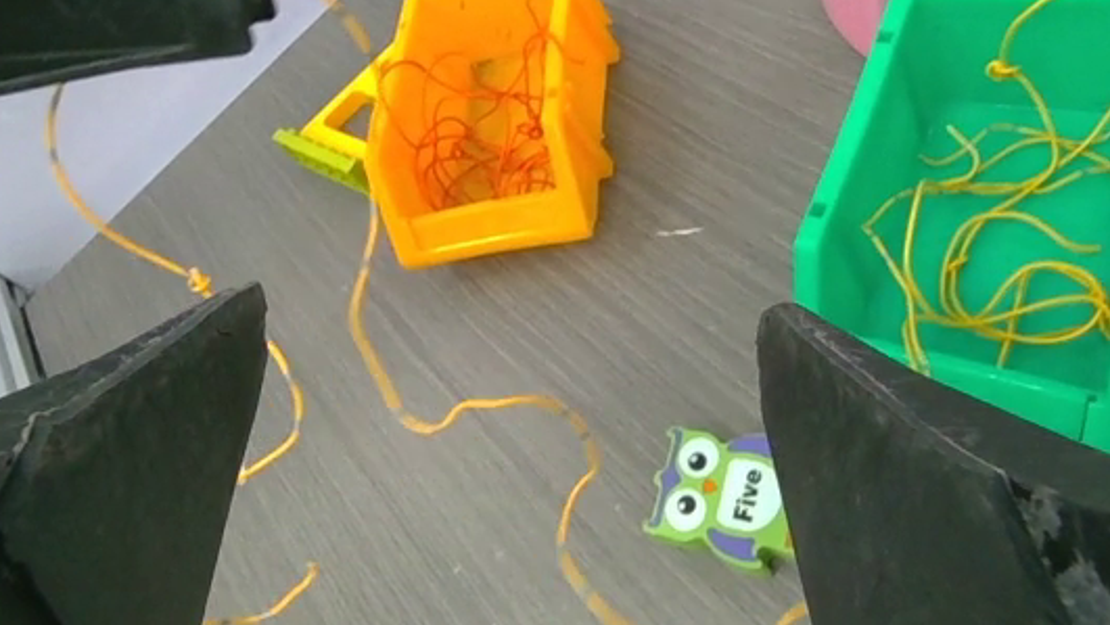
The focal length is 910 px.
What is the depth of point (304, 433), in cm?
52.7
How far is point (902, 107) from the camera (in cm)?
39.5
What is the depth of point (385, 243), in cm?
58.2
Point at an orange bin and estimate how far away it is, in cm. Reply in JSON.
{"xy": [486, 149], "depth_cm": 57.7}
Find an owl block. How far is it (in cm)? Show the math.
Position in the image: (720, 508)
Edges: (715, 552), (741, 437)
Apparent span = sqrt((741 - 715)^2 + (552 - 437)^2) = 118 px
Real span: about 4.8 cm
Distance from the camera = focal length * real span / apparent span = 910 * 4.8 / 118 = 37.0 cm
